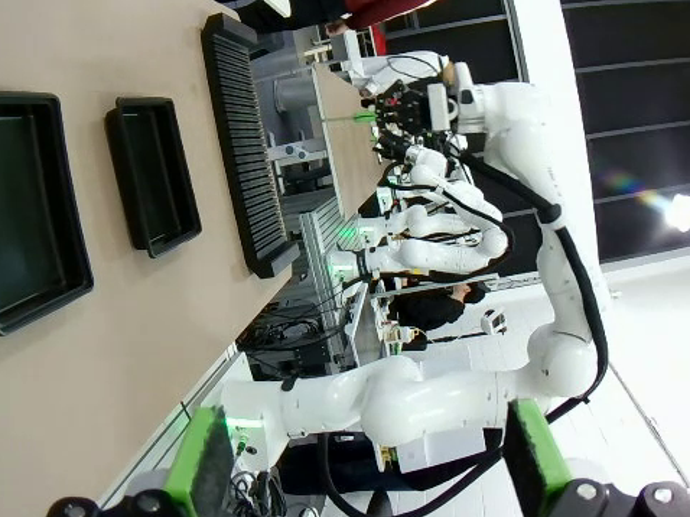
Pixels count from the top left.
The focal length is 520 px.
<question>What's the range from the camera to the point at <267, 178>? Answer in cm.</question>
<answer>102.4 centimetres</answer>
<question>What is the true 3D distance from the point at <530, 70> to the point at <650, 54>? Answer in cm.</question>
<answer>134.1 centimetres</answer>
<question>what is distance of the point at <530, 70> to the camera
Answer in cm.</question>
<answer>468.5 centimetres</answer>
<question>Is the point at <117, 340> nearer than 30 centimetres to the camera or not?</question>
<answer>No</answer>
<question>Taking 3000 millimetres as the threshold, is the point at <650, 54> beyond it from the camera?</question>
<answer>Yes</answer>
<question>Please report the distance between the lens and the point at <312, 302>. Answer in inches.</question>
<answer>83.4 inches</answer>
